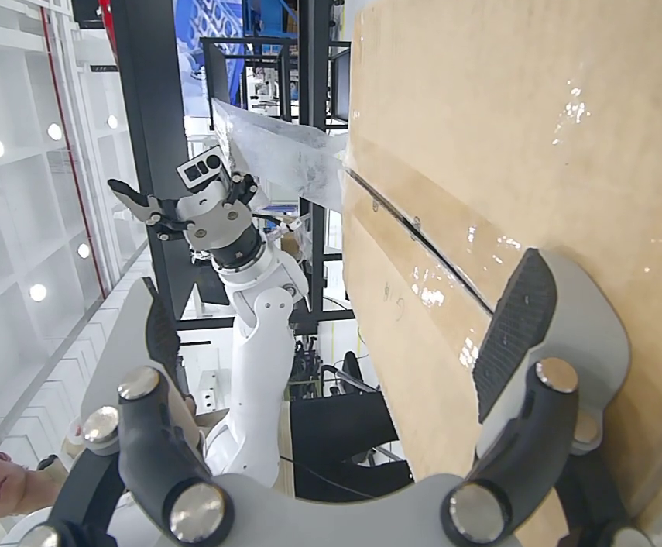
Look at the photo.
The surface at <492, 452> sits 6.7 centimetres from the camera.
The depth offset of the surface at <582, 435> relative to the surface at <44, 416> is -379.0 centimetres.
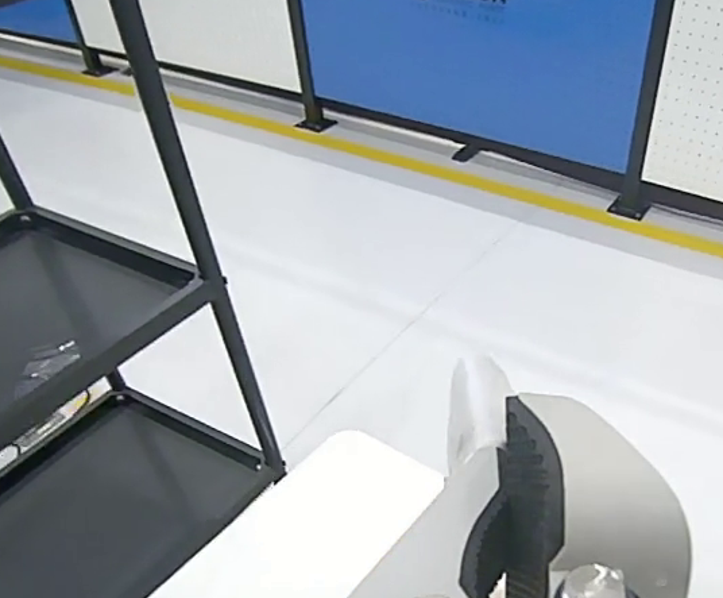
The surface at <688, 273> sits 196.9 centimetres from the camera.
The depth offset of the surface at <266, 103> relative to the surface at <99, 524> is 220.9 centimetres.
